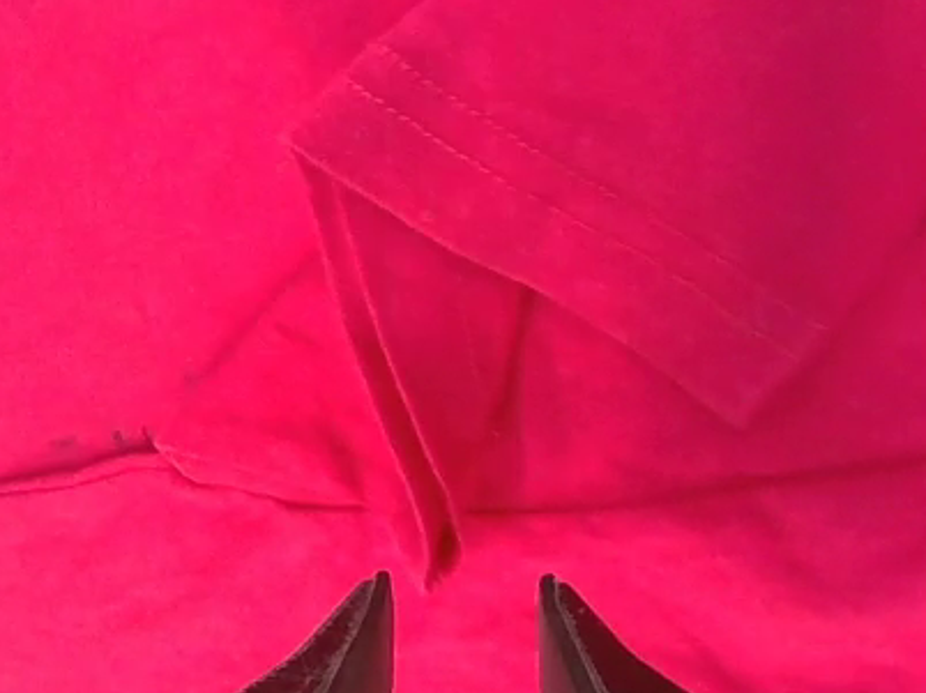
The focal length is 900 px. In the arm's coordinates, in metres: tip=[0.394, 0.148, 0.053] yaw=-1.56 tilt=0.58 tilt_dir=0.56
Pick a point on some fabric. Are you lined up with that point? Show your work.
Fabric: at (742, 279)
Spot straight below the gripper: (528, 510)
Offset right in the image: about 0.038 m
Offset up in the image: about 0.050 m
Image right, in the arm's axes = (cos(yaw), sin(yaw)) = (cos(-1.56), sin(-1.56)) = (0.011, -1.000)
Image up, in the arm's axes = (-sin(yaw), cos(yaw)) = (1.000, 0.011)
Move = offset right * image right + offset up * image up = 0.038 * (0.011, -1.000) + 0.050 * (1.000, 0.011) = (0.050, -0.037) m
New position = tip + move = (0.394, 0.148) + (0.050, -0.037) = (0.444, 0.111) m
Distance to move = sqrt(0.050^2 + (-0.037)^2) = 0.062 m
Lined up (within 0.02 m)? 0.062 >= 0.02, so no
